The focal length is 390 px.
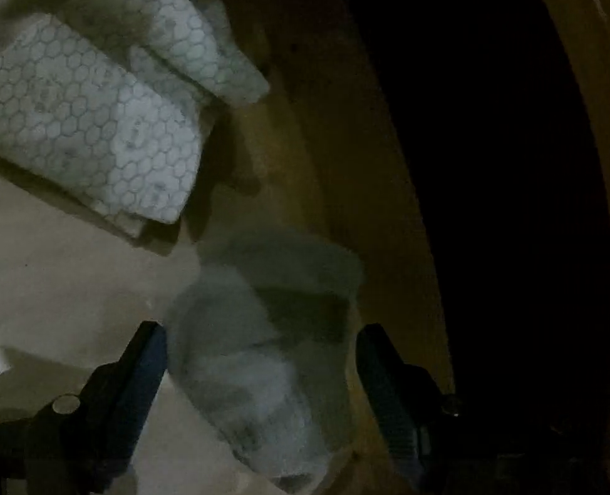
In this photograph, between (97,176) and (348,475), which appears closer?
(97,176)

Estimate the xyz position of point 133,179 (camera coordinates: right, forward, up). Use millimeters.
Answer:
(-47, 97, 18)

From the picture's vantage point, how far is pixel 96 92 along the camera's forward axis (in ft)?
0.264

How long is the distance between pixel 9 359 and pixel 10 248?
29mm

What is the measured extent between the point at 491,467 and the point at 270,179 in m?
0.139

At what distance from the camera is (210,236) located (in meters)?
0.135

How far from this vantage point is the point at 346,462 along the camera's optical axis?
0.190m

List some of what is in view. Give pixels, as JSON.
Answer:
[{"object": "crumpled grey underwear", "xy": [268, 357]}]

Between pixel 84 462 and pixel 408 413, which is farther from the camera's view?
pixel 408 413

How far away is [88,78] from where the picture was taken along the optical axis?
3.07 inches

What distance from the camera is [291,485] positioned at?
15.2cm

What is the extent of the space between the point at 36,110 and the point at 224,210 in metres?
0.081

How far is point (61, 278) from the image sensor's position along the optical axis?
0.288 ft

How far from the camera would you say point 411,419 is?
0.076 meters

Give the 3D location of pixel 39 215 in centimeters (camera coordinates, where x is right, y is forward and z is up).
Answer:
(-7.0, 8.4, 0.8)

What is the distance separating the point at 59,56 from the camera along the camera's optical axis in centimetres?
7.1

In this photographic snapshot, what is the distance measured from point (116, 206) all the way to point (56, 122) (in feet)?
0.101

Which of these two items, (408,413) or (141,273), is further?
(141,273)
